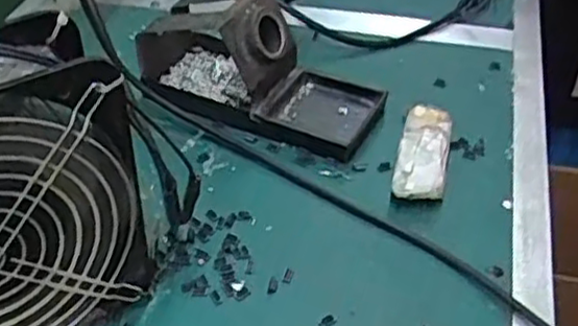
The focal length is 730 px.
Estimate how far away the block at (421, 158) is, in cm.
45.6
